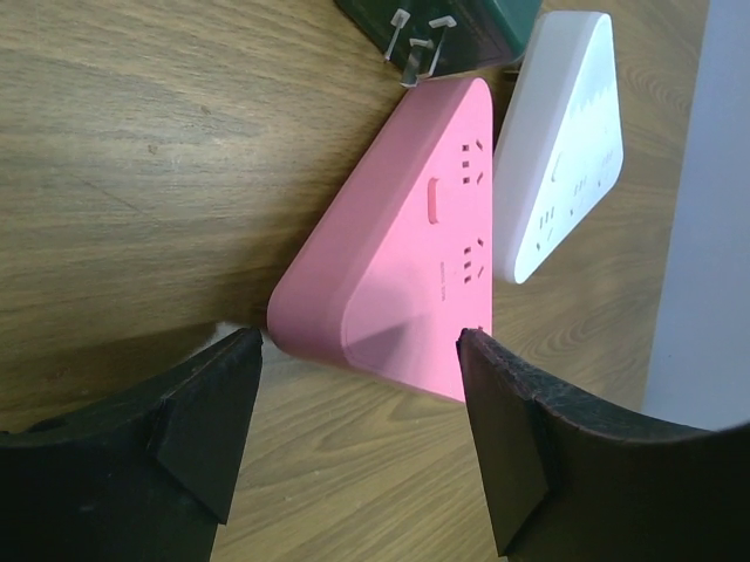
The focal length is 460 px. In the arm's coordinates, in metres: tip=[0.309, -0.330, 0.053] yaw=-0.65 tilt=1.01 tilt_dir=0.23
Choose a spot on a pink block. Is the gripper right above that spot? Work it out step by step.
Pink block: pixel (404, 269)
Spot straight below the gripper: (360, 337)
Offset right in the image ≈ 0.015 m
Offset up in the image ≈ 0.021 m
Image right, in the arm's axes = (cos(yaw), sin(yaw)) = (cos(-0.65), sin(-0.65)) = (0.796, -0.605)
Image up, in the arm's axes = (-sin(yaw), cos(yaw)) = (0.605, 0.796)
Move = offset right × image right + offset up × image up = 0.015 × (0.796, -0.605) + 0.021 × (0.605, 0.796) = (0.025, 0.008) m
Target = tip + move = (0.309, -0.330) + (0.025, 0.008) = (0.334, -0.322) m
Distance to move = √(0.025² + 0.008²) = 0.026 m
Lined up (within 0.02 m)? 0.026 ≥ 0.02, so no
